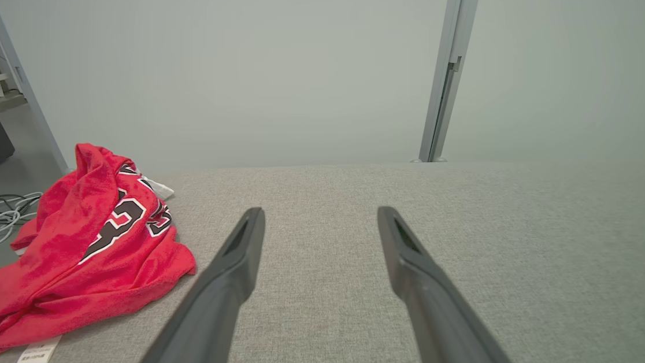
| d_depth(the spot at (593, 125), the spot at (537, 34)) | 11.2 cm |
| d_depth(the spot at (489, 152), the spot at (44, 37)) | 19.3 cm |
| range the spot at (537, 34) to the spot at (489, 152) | 30.6 cm |
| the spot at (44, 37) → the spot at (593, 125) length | 139.1 cm |
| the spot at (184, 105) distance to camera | 70.1 cm |
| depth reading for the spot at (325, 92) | 70.2 cm |
